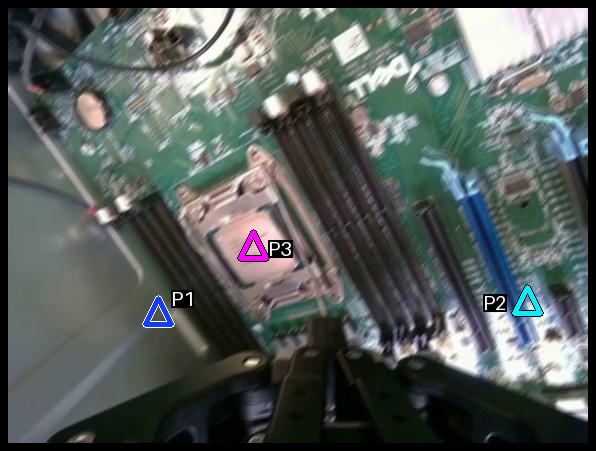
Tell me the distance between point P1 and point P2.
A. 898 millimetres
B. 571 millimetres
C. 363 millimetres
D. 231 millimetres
D
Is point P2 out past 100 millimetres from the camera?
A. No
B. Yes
B
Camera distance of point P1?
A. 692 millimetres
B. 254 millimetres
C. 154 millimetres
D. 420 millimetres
B
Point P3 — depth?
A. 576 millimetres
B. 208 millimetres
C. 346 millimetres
B
